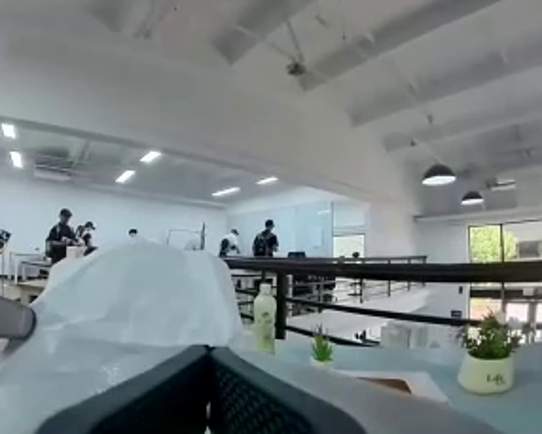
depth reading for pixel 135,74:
2.8m
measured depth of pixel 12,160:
4.5m
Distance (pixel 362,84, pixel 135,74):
3.5m
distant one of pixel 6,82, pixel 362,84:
pixel 362,84
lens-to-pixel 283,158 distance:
4.2m
